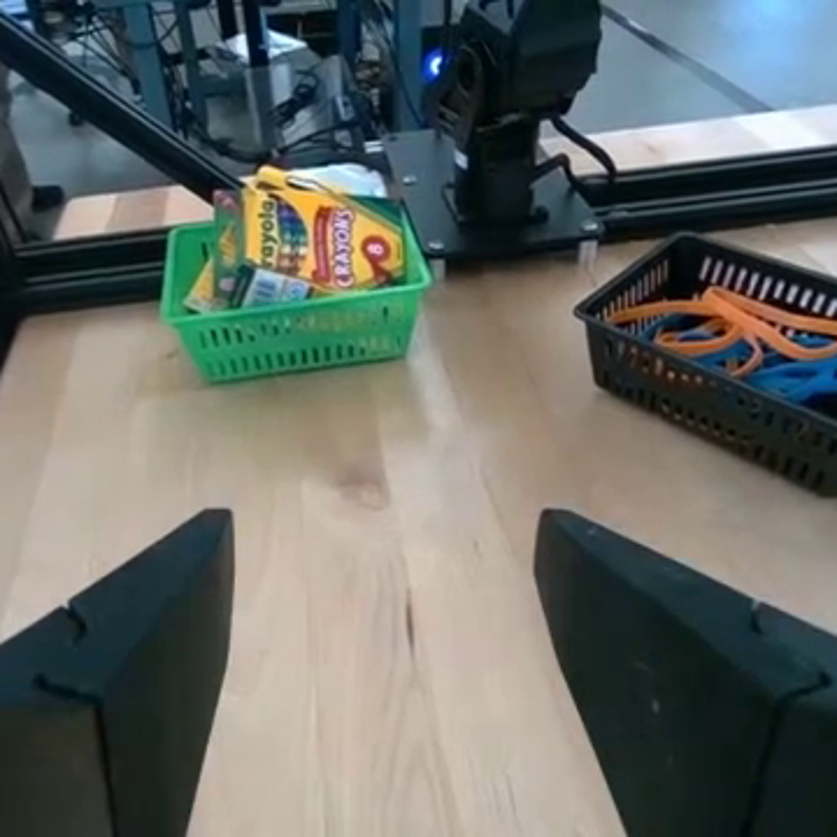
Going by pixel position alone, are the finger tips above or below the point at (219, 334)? below
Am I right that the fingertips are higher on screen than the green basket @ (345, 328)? no
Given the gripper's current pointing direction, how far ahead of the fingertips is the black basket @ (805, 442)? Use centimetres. 21.8
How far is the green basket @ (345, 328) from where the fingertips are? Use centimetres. 33.8
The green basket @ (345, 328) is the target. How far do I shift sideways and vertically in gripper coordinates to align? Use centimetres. 0.1 right / 5.2 down
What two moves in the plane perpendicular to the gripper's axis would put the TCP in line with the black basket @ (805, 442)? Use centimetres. 20.6 right / 7.5 down
